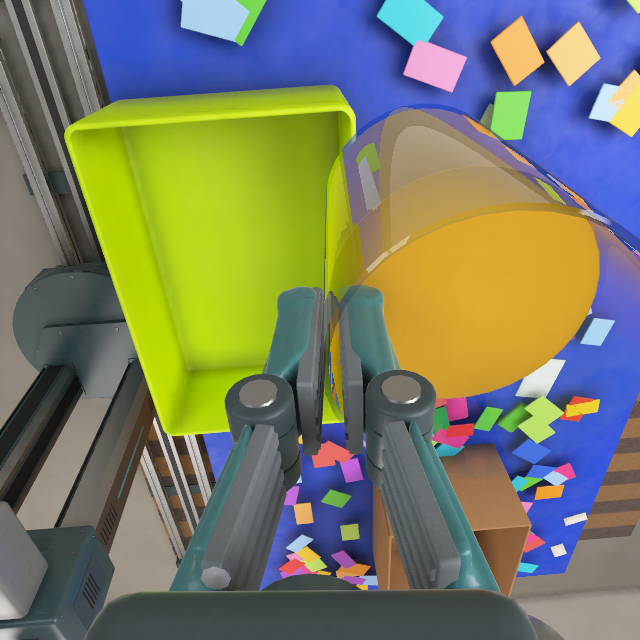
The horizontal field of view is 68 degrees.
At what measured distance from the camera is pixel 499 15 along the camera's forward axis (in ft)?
1.787

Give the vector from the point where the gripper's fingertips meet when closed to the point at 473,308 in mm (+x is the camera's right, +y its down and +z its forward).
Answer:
(48, -12, 22)

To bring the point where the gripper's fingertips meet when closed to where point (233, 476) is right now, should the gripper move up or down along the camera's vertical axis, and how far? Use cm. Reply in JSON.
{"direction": "down", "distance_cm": 2.0}

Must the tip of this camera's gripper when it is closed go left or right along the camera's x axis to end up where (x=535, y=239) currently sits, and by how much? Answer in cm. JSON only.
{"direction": "right", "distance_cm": 6.2}

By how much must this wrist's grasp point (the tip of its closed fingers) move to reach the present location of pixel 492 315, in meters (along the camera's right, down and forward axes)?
(0.055, -0.009, 0.024)

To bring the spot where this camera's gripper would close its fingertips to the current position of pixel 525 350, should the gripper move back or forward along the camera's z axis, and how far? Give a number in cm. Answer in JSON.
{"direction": "forward", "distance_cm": 3.1}

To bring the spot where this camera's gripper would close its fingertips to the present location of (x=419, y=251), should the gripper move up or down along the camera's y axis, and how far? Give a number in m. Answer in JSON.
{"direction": "up", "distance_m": 0.029}

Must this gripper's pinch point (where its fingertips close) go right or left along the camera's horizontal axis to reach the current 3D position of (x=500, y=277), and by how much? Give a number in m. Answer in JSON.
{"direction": "right", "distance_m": 0.054}

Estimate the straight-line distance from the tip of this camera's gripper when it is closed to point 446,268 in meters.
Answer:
0.046

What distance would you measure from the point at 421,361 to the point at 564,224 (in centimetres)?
6.4

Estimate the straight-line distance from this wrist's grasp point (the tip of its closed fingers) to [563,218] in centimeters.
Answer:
7.9

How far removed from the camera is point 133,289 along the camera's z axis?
0.584 meters

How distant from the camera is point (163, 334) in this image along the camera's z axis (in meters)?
0.685

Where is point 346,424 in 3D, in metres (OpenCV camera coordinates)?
(0.006, 0.025, 0.113)

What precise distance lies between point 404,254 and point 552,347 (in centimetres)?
6.6

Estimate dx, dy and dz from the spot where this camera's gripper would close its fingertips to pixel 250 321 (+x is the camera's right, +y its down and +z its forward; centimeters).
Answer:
(-11.3, -0.5, 61.2)

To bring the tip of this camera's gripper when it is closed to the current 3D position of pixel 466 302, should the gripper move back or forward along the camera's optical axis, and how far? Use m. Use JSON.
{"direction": "forward", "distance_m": 0.021}

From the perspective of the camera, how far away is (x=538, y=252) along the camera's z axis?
0.147 meters

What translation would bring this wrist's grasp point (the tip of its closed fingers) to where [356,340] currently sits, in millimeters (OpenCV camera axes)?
(6, -3, -20)

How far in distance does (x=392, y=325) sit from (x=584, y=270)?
63 millimetres
